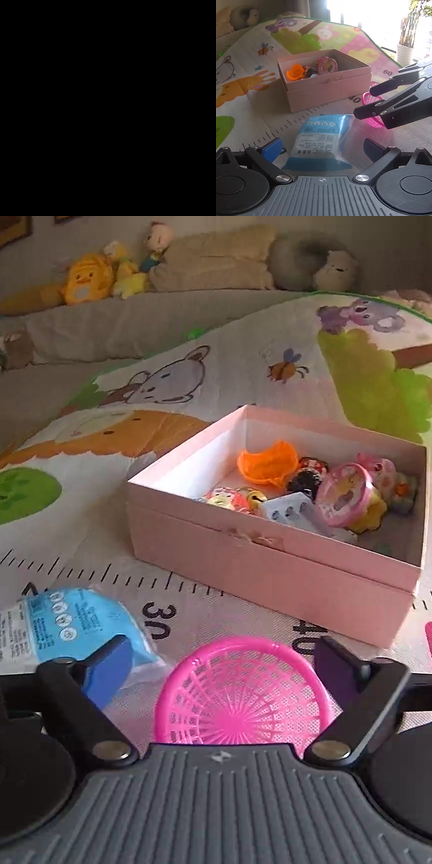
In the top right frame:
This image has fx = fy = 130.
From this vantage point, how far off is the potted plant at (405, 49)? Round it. 146 cm
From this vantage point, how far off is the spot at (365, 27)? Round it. 237 cm
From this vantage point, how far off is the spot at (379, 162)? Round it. 8 cm
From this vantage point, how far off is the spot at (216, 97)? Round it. 35 cm
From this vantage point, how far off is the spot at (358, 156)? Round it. 19 cm
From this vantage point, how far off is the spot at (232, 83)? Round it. 43 cm
